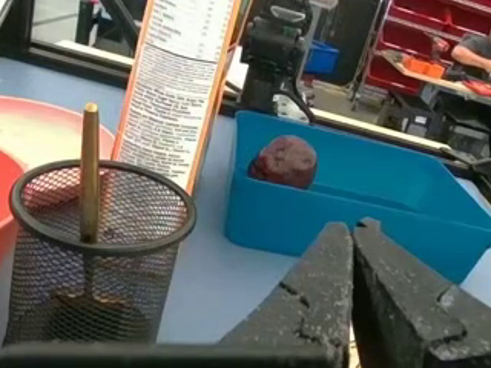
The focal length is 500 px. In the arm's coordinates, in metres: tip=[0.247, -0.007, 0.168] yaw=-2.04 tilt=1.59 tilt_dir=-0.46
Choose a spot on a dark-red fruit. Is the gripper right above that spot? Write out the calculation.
Dark-red fruit: pixel (287, 161)
Where the gripper would land: below the picture
Error right in the picture ≈ 0.013 m
Error up in the picture ≈ 0.393 m
Picture right, in the arm's axes = (cos(yaw), sin(yaw)) = (cos(-2.04), sin(-2.04)) = (-0.452, -0.892)
Picture up, in the arm's axes = (-sin(yaw), cos(yaw)) = (0.892, -0.452)
Move = error right * picture right + error up * picture up = 0.013 * (-0.452, -0.892) + 0.393 * (0.892, -0.452) = (0.345, -0.189) m
Goal = tip + move = (0.247, -0.007) + (0.345, -0.189) = (0.592, -0.196) m
Distance to move = sqrt(0.345^2 + (-0.189)^2) = 0.393 m
Lined up (within 0.02 m)? 0.393 >= 0.02, so no
